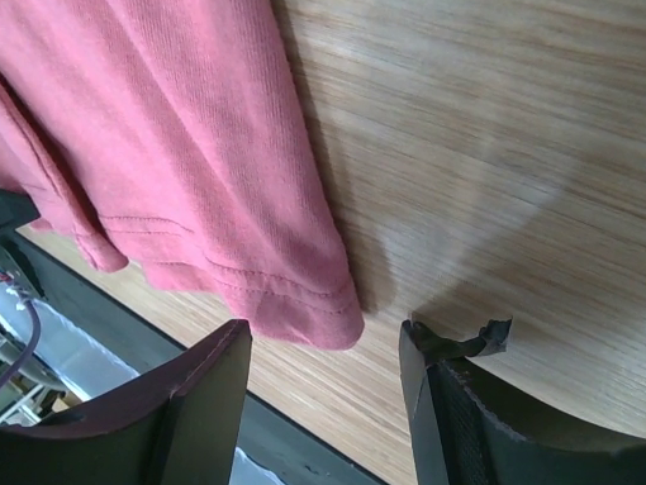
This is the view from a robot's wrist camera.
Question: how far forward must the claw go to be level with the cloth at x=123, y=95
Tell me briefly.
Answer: 47 mm ahead.

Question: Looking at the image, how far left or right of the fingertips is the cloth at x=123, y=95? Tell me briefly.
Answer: Looks like 58 mm to the left.

